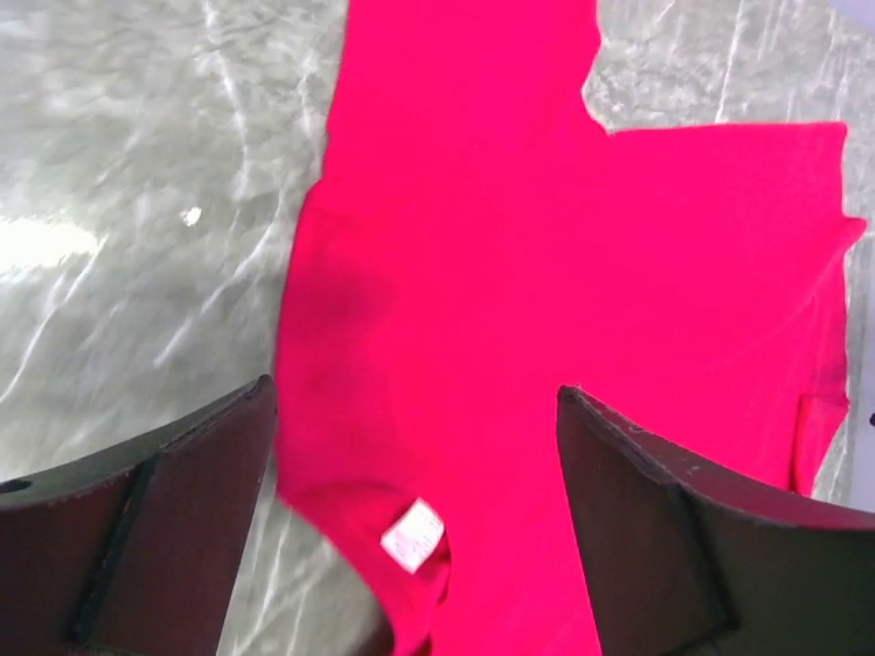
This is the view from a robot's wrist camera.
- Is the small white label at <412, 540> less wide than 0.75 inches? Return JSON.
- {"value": false}
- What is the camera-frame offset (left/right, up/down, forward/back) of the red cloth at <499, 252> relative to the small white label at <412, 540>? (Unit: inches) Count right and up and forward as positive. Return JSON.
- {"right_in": 2.0, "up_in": 6.5, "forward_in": 1.1}
